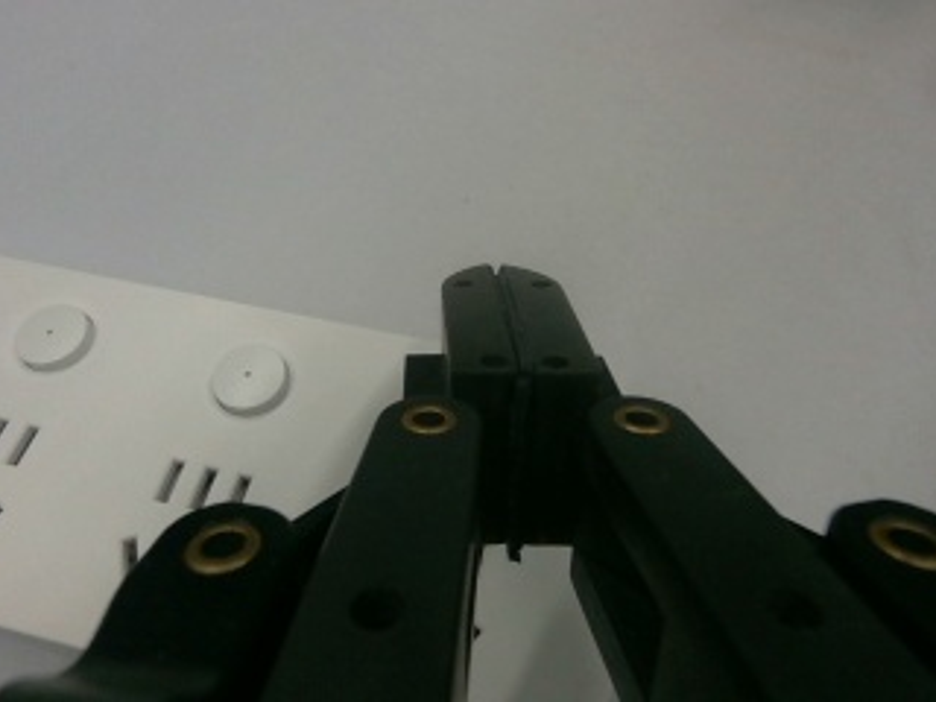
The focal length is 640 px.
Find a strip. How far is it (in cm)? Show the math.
Position in the image: (51, 440)
Endpoints: (61, 639), (131, 286)
Apparent size = √((131 − 61)² + (639 − 286)²) = 360 px
True size ≈ 6.8 cm
Depth = focal length × true size ÷ apparent size = 640 × 6.8 ÷ 360 = 12.1 cm
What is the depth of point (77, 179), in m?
0.19
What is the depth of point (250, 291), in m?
0.17
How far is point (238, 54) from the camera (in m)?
0.23
